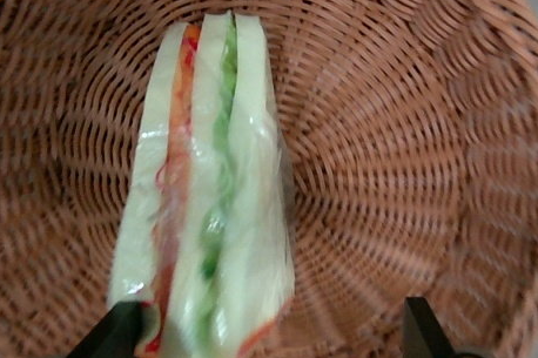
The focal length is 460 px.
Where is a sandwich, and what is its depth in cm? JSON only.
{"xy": [210, 203], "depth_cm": 15.3}
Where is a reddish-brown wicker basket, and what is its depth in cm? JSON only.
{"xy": [428, 133], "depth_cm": 22.9}
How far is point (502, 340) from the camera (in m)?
0.207
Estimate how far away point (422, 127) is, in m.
0.229
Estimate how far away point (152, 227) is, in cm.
15.0
